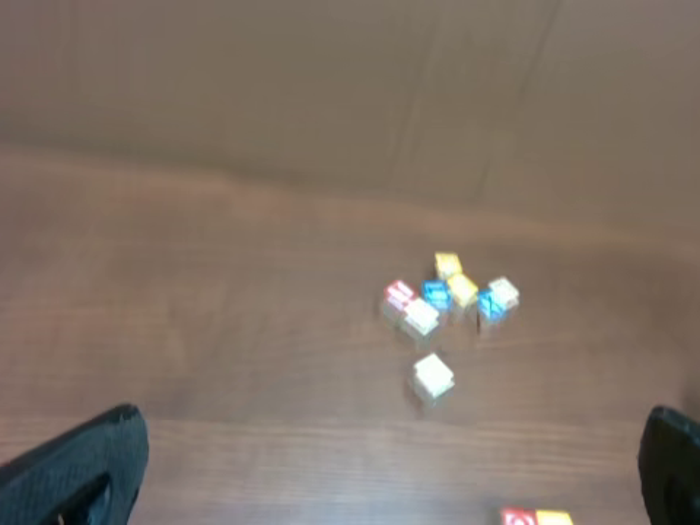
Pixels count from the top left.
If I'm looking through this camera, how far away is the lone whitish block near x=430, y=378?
approx. 45.0 cm

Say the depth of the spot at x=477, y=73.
approx. 59.6 cm

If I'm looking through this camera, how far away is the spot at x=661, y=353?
approx. 56.7 cm

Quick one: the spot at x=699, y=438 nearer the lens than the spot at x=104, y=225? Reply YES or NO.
YES

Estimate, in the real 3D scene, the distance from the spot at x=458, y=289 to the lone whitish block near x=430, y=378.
approx. 13.2 cm

